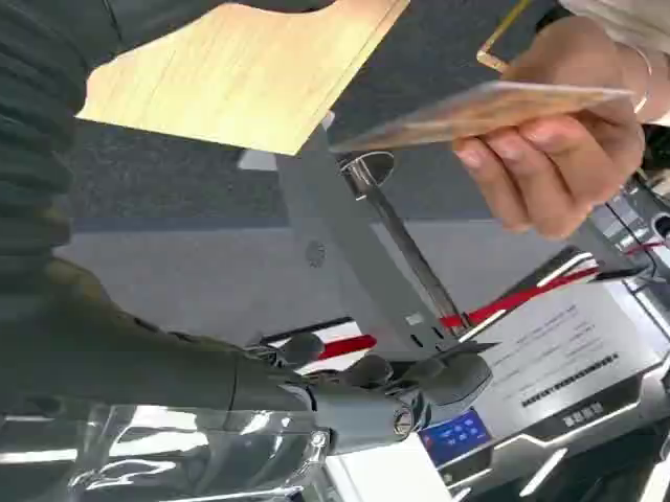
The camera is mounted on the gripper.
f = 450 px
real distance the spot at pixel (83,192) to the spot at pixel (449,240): 9.0 feet
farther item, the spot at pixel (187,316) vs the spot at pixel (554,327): the spot at pixel (554,327)
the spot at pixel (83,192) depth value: 5.1 feet
